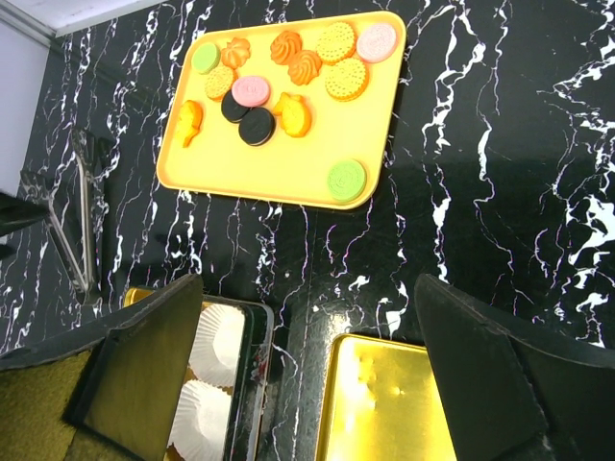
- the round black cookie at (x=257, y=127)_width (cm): 5
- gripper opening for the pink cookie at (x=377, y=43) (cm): 4
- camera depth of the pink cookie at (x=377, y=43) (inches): 16
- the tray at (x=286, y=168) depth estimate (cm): 43
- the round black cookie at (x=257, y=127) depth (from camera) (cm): 45
